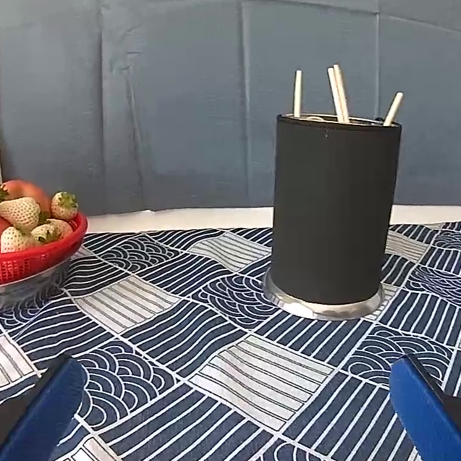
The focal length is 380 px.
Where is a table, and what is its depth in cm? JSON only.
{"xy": [124, 343], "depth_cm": 27.9}
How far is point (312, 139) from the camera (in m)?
0.269
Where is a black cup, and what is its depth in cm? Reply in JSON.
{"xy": [334, 213], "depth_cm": 28.4}
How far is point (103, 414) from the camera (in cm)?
21.0
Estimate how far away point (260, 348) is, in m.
0.278
